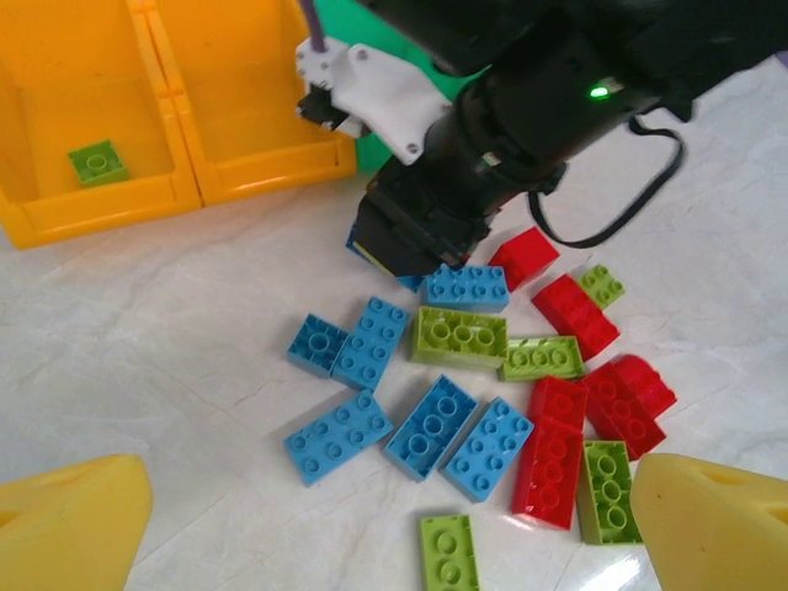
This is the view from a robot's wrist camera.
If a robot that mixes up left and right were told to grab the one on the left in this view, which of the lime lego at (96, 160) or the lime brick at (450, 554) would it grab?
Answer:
The lime brick.
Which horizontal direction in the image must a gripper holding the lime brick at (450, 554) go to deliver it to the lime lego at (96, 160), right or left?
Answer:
Left.
